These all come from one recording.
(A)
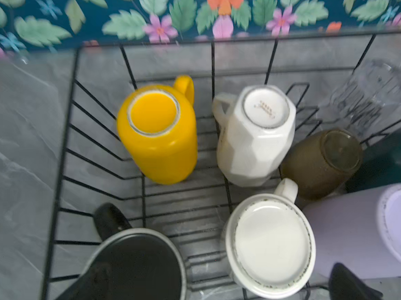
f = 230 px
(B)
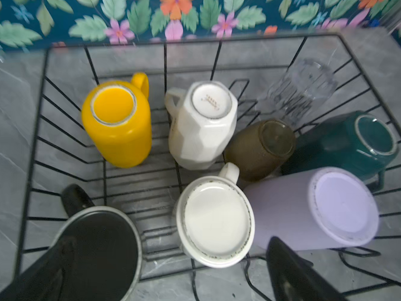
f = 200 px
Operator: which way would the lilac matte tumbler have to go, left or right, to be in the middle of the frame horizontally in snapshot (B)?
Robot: left
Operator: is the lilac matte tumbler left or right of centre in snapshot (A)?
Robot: right
